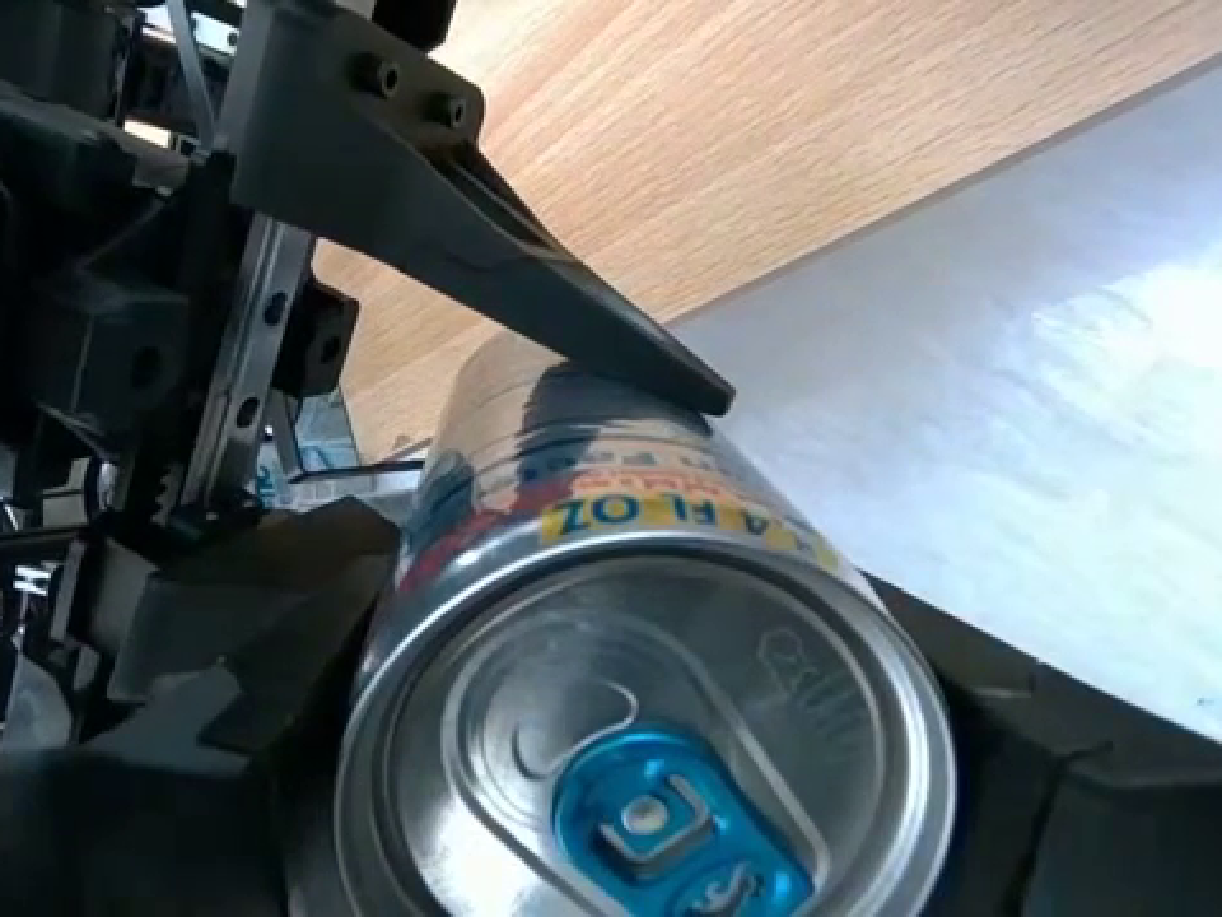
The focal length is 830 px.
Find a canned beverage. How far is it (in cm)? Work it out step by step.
Location: (647, 737)
Endpoints: (376, 624), (898, 628)
Size in pixels = √((898 − 376)² + (628 − 624)²) = 522 px
Actual size ≈ 4.4 cm
Depth = focal length × actual size ÷ size in pixels = 830 × 4.4 ÷ 522 = 7.0 cm
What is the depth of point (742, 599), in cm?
6.9
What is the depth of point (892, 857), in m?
0.071
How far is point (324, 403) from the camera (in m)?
0.329
